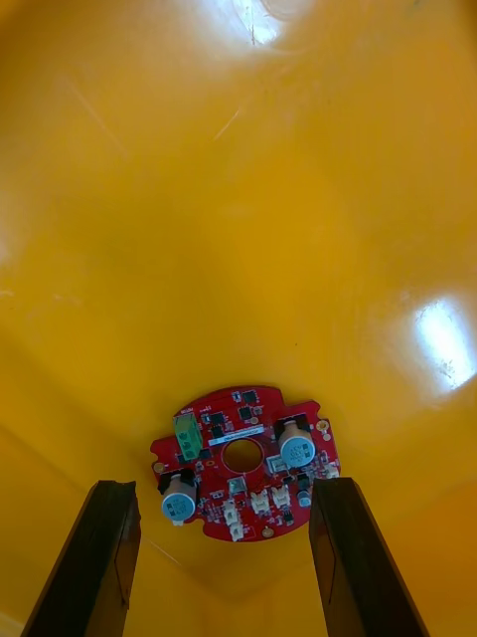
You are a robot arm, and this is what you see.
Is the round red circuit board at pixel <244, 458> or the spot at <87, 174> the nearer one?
The spot at <87, 174>
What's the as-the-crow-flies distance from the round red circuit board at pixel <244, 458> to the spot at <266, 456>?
1 cm
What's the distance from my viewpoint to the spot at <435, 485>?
22 cm
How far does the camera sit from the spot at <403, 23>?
13 cm
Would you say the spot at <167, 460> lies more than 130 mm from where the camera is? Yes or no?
Yes
